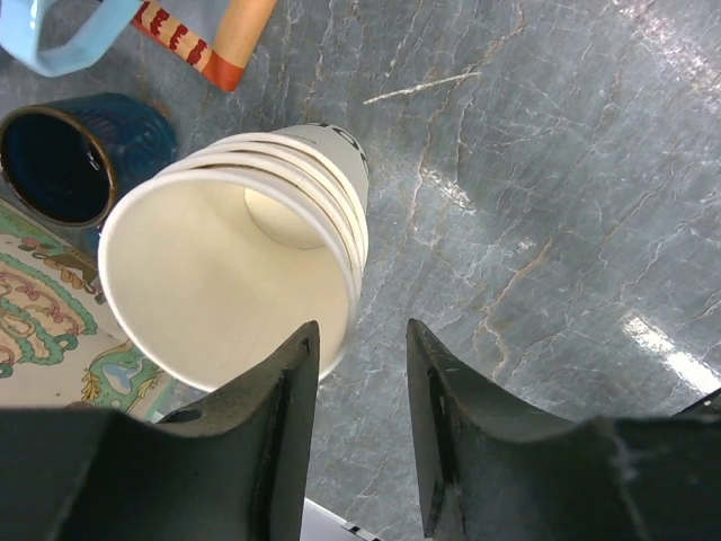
Comparing pixel <26, 61> with pixel <605, 410>, the object at greater depth is pixel <605, 410>.
Pixel <684, 222> and pixel <605, 410> sit about 163 mm from each other.
As the crow flies, pixel <588, 308> to pixel <295, 49> is 260 mm.
